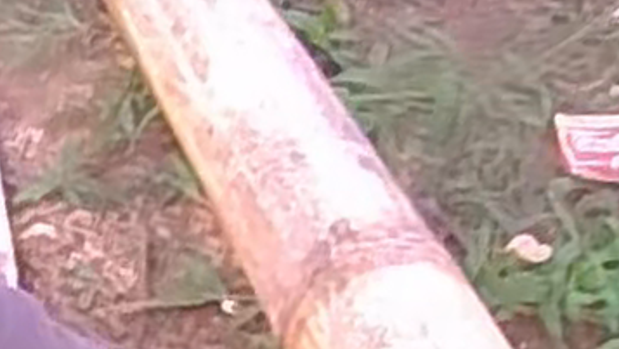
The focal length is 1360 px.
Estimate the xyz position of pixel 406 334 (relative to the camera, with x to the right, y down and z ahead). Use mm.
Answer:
(39, 65, 557)

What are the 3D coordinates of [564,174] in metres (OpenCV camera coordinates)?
(0.168, 0.000, 0.907)

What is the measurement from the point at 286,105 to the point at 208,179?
0.184 feet

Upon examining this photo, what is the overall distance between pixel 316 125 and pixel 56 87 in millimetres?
310

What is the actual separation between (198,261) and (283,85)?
0.467ft

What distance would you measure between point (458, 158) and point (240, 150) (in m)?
0.255

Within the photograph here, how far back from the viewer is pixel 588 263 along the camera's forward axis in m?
0.809

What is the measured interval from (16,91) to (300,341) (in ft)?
1.419

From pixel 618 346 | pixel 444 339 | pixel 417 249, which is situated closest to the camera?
pixel 444 339

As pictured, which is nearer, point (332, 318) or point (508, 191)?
point (332, 318)

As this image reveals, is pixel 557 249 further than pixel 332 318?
Yes

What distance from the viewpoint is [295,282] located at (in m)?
0.611

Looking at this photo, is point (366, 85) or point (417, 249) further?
point (366, 85)

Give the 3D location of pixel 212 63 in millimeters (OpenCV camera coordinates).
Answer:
(-53, -61, 744)

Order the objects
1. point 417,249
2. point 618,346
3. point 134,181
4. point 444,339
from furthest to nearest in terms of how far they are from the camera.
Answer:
1. point 134,181
2. point 618,346
3. point 417,249
4. point 444,339

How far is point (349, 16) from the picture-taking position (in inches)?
40.59

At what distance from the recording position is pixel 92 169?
0.871 meters

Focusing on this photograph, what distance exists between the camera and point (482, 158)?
2.963 ft

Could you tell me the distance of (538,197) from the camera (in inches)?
34.87

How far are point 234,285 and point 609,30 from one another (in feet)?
1.387

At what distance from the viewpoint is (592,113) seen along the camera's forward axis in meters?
0.964

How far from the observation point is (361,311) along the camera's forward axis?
0.575 m

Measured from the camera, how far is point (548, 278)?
0.794 metres
